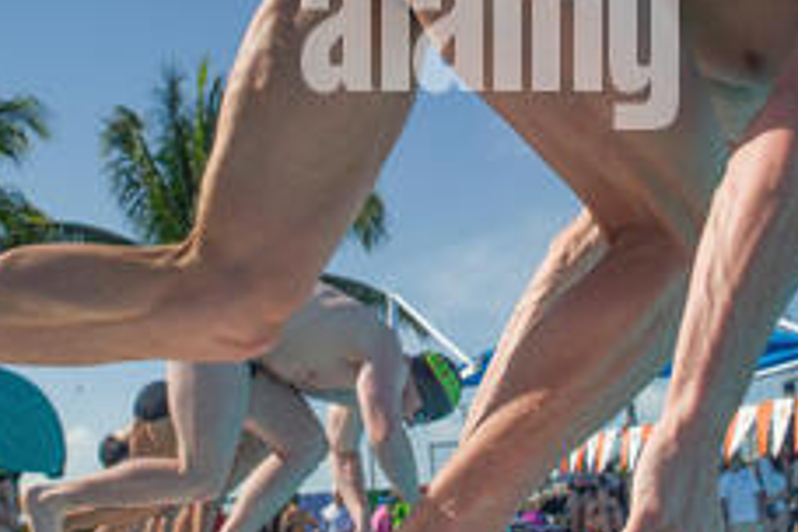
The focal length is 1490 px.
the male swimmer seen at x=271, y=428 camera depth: 3.94m
